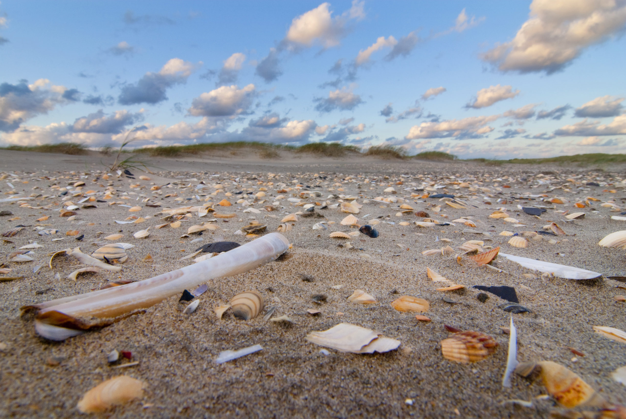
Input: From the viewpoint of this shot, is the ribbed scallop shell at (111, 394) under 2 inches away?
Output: no
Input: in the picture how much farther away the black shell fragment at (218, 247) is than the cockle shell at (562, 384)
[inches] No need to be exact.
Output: 6 inches
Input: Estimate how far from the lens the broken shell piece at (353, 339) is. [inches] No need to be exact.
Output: 6 inches
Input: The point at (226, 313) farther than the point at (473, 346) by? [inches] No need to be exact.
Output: 1 inch
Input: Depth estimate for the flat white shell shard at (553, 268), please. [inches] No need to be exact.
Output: 10 inches
